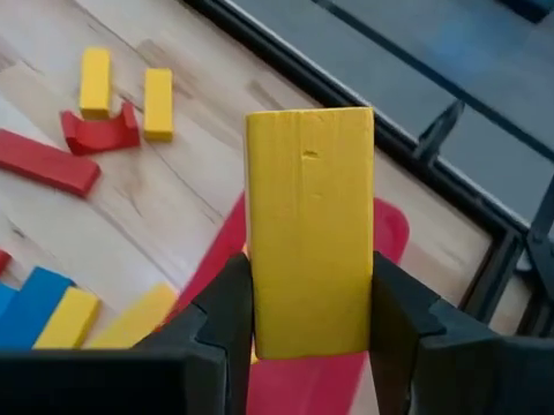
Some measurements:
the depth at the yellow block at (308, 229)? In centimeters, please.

The depth is 8.9 centimeters.

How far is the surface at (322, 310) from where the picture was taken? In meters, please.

Roughly 0.091 meters.

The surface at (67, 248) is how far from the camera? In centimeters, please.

About 29.2 centimeters.

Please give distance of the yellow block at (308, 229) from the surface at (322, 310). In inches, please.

It's about 0.8 inches.

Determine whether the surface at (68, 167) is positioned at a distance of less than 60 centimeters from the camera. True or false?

True.

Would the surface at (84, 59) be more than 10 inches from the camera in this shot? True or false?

True.

